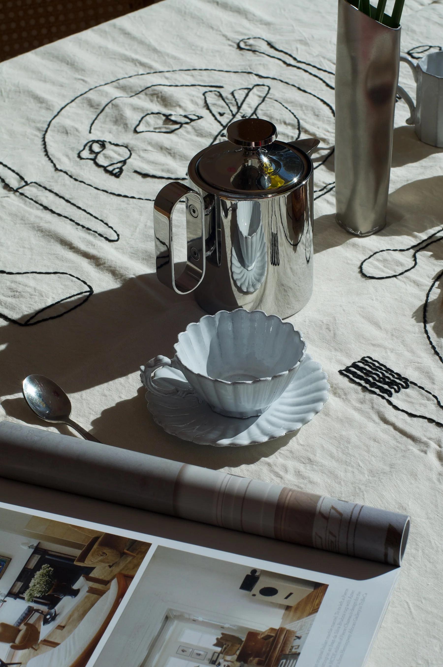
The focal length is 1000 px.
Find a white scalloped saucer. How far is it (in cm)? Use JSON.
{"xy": [233, 427], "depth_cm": 74.5}
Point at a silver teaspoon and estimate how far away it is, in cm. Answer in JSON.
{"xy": [51, 403], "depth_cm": 78.1}
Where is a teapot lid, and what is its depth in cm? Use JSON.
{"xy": [252, 162], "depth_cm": 79.8}
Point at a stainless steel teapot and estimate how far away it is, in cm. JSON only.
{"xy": [242, 222], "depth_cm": 80.1}
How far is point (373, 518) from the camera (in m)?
0.638
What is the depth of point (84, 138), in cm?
113.1
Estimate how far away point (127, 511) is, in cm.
68.2
